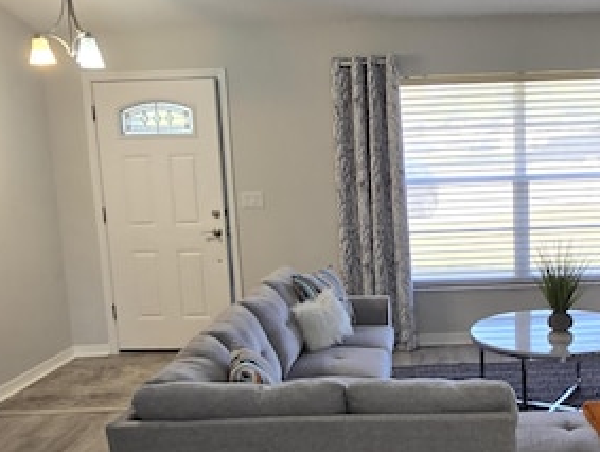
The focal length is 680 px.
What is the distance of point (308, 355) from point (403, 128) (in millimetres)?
2131

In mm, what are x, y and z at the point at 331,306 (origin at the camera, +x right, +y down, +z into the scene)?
(201, 470, 3954)

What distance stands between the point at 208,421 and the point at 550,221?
3.65 meters

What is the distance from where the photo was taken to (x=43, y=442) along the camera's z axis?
13.3 feet

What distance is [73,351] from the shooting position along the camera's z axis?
5761mm

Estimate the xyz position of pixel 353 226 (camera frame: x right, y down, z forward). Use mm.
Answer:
(422, 4, 5161)

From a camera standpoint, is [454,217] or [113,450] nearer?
[113,450]

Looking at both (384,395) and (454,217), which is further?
(454,217)

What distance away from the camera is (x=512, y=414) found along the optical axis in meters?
2.03

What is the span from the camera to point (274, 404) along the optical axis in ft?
7.18

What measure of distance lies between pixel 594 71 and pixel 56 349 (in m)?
4.56

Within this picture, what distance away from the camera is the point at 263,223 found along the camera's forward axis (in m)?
5.40

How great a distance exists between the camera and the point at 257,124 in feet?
17.5

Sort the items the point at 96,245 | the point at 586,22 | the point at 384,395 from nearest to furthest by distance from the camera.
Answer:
1. the point at 384,395
2. the point at 586,22
3. the point at 96,245

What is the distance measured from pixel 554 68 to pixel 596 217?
3.87ft

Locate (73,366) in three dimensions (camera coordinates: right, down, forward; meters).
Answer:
(-1.65, 1.07, 5.50)

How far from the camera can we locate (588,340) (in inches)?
130

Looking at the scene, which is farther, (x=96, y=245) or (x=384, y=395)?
(x=96, y=245)

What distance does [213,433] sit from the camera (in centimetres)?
219

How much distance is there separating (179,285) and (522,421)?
350 cm

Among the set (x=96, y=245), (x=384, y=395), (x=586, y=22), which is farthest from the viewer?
(x=96, y=245)

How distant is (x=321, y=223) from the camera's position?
5.32 meters

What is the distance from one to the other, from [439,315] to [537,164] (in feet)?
4.59
